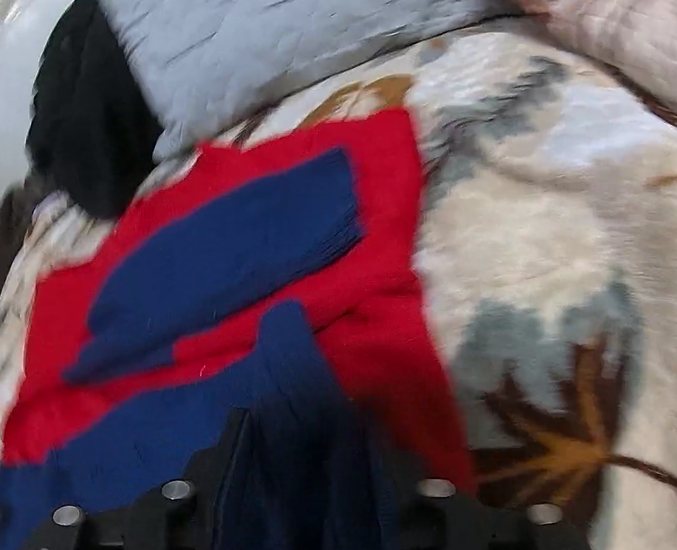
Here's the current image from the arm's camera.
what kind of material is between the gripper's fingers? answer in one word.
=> fabric
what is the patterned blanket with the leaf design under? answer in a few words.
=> the red and blue fabric
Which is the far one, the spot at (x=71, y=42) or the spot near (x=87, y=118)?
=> the spot at (x=71, y=42)
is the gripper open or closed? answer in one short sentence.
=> the gripper looks open.
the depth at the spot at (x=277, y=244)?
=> 19.2 cm
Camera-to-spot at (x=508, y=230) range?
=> 16.1 cm
